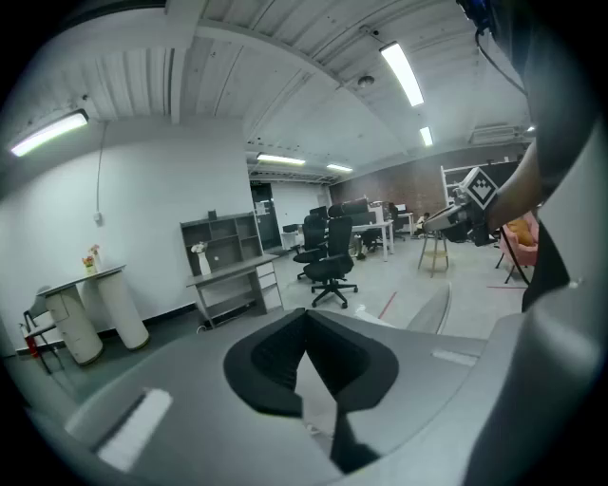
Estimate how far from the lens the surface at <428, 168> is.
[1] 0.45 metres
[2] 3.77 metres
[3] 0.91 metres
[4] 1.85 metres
[2] 3.77 metres
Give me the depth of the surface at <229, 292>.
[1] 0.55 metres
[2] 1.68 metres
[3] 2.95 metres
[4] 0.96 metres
[2] 1.68 metres
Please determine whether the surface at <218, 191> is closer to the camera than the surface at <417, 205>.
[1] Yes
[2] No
[1] Yes
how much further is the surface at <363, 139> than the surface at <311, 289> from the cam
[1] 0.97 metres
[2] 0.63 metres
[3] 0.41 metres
[1] 0.97 metres
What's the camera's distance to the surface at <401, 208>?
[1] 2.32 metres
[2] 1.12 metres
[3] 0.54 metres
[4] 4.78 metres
[4] 4.78 metres
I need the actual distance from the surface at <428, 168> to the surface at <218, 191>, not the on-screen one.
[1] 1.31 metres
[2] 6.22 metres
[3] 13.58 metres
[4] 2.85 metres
[2] 6.22 metres
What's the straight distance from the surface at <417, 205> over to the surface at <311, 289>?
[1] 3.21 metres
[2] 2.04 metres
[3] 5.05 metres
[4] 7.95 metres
[3] 5.05 metres
